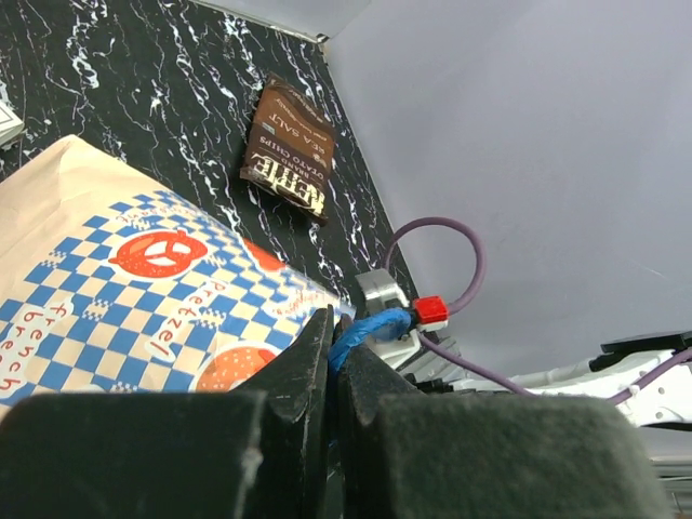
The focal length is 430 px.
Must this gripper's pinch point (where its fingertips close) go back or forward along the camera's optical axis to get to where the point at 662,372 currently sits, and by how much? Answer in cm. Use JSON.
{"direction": "forward", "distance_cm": 23.1}

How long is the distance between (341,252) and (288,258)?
0.130 m

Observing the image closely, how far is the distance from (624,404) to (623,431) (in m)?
0.424

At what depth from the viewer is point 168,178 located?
0.556 metres

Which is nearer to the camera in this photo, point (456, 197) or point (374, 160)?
point (456, 197)

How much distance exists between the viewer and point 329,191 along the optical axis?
2.605 feet

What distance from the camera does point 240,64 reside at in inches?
28.92

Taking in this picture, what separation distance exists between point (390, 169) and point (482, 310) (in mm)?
364

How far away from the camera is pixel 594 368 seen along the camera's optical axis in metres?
0.468

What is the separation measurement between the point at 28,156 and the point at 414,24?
0.746m

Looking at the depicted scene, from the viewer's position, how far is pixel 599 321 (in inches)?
28.89

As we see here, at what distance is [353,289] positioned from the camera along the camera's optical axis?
2.458 feet

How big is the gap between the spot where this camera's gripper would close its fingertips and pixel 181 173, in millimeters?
493

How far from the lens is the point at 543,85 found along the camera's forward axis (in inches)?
28.88

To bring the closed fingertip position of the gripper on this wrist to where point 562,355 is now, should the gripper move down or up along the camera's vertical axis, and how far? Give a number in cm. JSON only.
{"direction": "down", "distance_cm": 15.4}

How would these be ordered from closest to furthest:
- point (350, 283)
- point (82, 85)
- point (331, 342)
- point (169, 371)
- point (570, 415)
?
point (570, 415) < point (331, 342) < point (169, 371) < point (82, 85) < point (350, 283)

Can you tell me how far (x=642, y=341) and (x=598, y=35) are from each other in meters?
0.523

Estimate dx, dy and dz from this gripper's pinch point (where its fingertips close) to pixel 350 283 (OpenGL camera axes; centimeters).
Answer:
(2.4, -1.9, -60.1)

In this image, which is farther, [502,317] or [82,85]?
[502,317]

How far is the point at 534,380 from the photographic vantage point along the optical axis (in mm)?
518

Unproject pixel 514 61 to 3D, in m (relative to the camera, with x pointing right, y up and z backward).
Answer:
(0.318, 0.364, -0.758)

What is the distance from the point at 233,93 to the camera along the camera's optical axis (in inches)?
27.40

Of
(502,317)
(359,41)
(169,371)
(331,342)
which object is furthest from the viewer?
(359,41)

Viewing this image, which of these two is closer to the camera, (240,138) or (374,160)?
(240,138)

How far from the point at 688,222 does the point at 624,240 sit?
8.6cm

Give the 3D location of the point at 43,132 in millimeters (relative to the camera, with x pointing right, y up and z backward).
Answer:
(-325, 143, -461)

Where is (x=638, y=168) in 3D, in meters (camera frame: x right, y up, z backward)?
(0.479, 0.150, -0.667)
